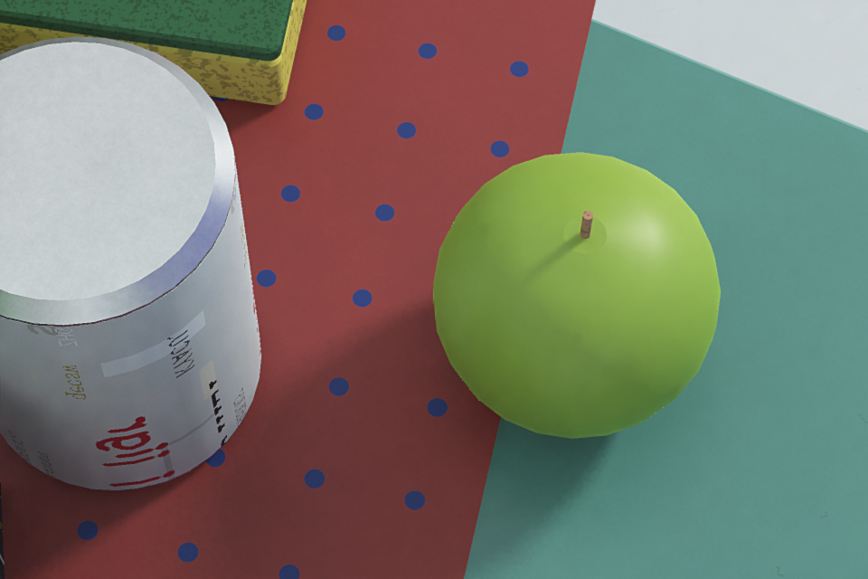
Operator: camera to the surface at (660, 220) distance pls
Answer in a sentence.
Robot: The camera is 55.9 cm from the surface at (660, 220).
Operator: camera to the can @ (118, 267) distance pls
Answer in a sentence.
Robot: The camera is 49.9 cm from the can @ (118, 267).
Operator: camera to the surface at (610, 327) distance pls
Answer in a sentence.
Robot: The camera is 54.8 cm from the surface at (610, 327).
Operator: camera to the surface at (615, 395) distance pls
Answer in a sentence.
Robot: The camera is 55.6 cm from the surface at (615, 395).
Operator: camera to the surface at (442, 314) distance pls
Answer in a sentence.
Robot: The camera is 57.1 cm from the surface at (442, 314).
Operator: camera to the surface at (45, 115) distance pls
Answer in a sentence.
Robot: The camera is 51.6 cm from the surface at (45, 115).
